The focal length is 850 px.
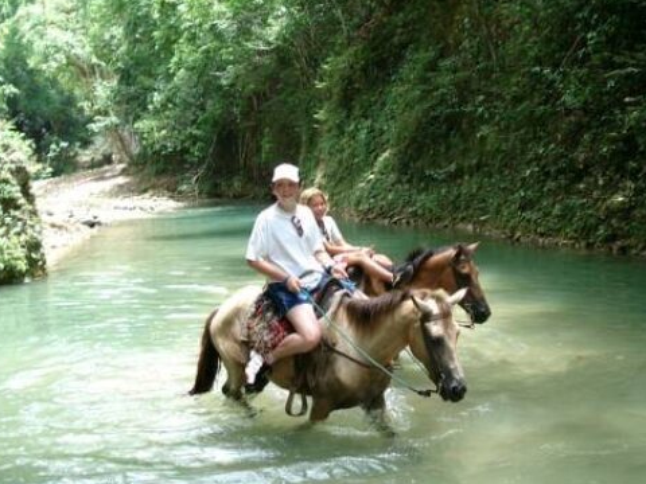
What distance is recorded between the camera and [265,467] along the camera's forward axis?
20.9 feet

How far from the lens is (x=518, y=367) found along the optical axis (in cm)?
919

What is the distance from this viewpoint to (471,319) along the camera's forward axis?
27.3 ft

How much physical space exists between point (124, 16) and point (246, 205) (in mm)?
12624

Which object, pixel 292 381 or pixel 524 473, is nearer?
pixel 524 473

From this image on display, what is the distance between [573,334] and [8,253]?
11.2m

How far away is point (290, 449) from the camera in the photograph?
22.0 ft

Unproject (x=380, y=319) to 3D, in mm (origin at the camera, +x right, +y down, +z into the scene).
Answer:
(440, 595, 6515)

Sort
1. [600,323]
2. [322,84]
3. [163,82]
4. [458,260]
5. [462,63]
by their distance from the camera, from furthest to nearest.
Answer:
[163,82], [322,84], [462,63], [600,323], [458,260]

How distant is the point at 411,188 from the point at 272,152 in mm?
15252

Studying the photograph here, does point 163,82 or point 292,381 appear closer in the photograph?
point 292,381

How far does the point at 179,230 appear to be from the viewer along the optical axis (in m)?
28.0

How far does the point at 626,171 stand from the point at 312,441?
12424mm

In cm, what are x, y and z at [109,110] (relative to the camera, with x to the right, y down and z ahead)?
(-1189, -732, 4770)

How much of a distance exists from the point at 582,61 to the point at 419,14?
996 cm

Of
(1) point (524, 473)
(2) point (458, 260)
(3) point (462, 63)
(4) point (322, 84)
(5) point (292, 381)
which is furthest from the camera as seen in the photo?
(4) point (322, 84)

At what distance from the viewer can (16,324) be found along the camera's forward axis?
1271 cm

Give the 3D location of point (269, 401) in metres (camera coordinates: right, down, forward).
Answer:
(-0.52, 1.56, 8.34)

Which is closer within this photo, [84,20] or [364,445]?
[364,445]

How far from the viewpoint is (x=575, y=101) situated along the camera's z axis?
59.2 feet

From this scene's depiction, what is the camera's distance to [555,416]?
7.33 meters

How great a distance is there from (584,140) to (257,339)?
13437mm

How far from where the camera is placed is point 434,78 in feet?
82.1
